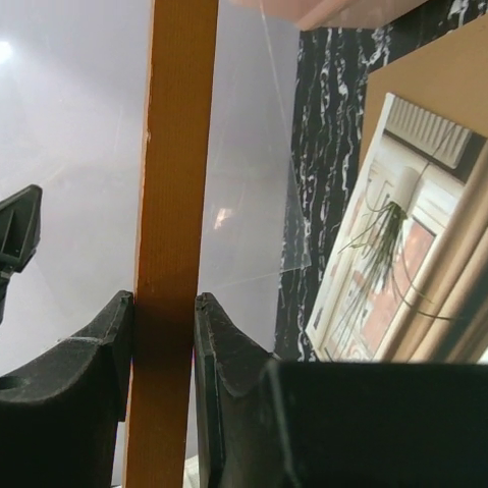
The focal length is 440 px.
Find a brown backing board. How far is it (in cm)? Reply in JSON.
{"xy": [152, 419], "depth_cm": 14.6}
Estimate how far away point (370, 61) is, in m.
0.593
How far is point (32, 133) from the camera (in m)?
0.771
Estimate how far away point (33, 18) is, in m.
0.751
